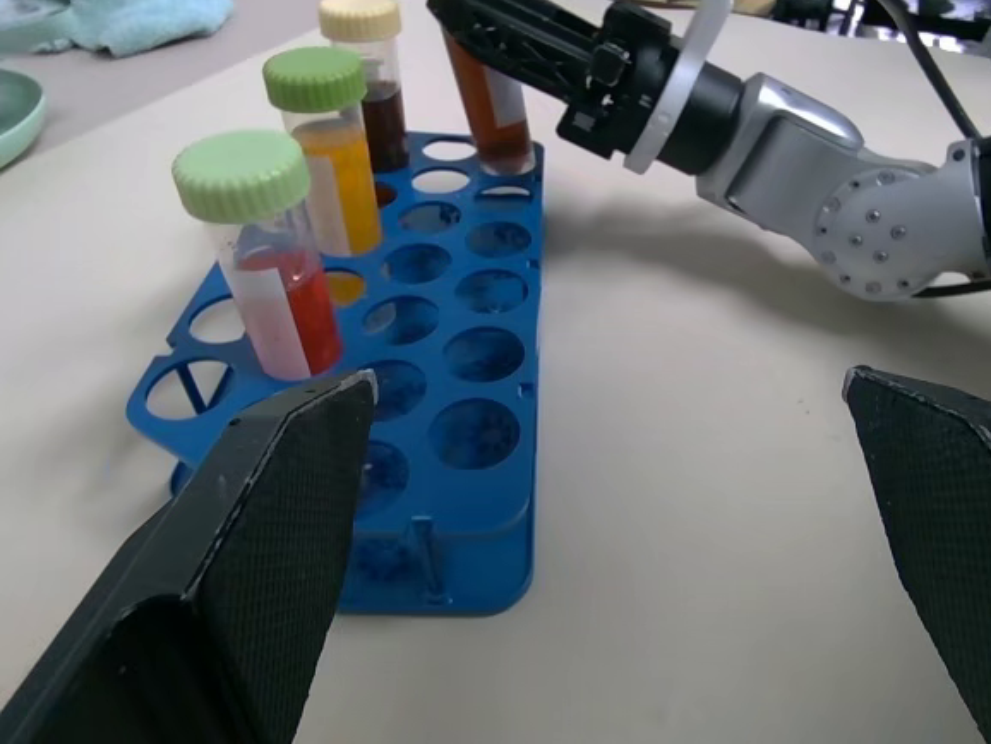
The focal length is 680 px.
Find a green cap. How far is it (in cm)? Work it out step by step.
Position in the image: (246, 177)
Endpoints: (178, 192), (305, 161)
Size in pixels = sqrt((305 - 178)**2 + (192 - 161)**2) = 131 px
Physical size ~ 3.3 cm
Depth = focal length * physical size / size in pixels = 680 * 3.3 / 131 = 17.1 cm
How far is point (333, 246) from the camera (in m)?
0.27
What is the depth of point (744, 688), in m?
0.19
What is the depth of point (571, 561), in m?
0.22
